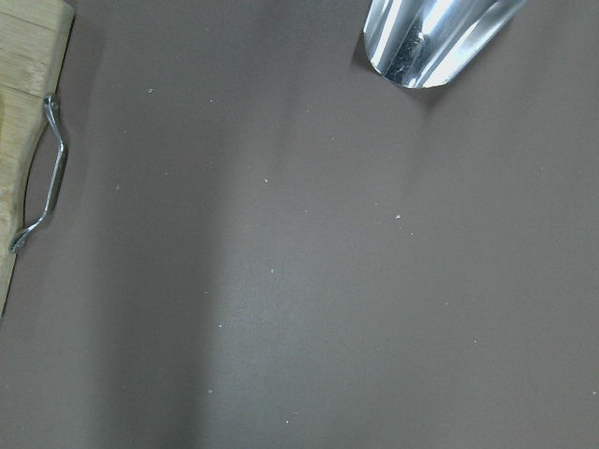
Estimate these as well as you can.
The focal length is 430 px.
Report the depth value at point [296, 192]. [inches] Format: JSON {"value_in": 12.6}
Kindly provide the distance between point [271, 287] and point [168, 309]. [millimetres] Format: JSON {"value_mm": 81}
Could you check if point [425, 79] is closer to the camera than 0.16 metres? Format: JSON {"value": false}
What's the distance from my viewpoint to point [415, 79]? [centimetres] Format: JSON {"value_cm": 29.8}
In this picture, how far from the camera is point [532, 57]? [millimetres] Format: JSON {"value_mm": 308}
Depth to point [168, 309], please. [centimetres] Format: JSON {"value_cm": 33.4}
